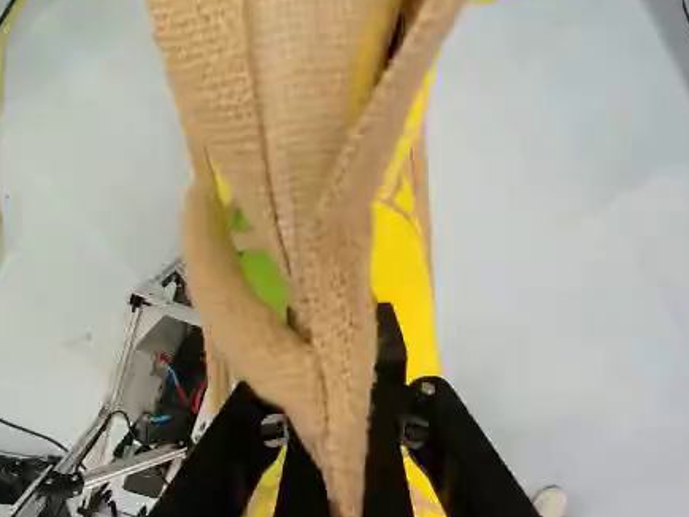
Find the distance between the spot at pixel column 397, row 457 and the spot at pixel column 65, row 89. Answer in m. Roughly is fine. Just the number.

1.36

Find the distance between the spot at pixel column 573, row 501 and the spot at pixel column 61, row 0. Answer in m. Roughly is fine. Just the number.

2.44

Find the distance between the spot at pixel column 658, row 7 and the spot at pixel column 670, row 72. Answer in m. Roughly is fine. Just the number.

0.18

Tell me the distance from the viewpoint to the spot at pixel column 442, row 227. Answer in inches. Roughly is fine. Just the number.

47

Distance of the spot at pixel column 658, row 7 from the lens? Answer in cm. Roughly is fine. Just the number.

97

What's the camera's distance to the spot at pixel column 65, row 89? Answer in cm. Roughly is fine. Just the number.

104

